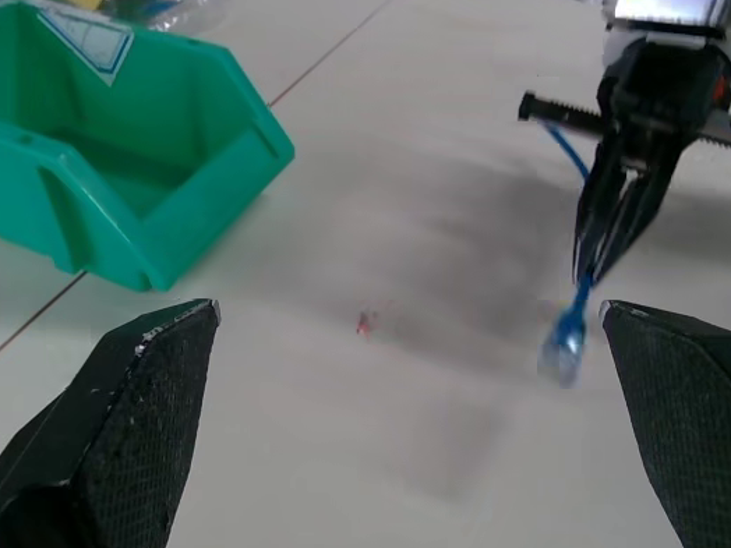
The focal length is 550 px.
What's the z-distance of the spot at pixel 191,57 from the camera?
That's 10.8 in.

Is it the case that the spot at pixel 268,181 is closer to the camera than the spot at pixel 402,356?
No.

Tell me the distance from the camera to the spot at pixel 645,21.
Roughly 8.4 in from the viewpoint.

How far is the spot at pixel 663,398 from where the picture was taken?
Looks like 3.3 in.

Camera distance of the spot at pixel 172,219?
The depth is 9.1 in.

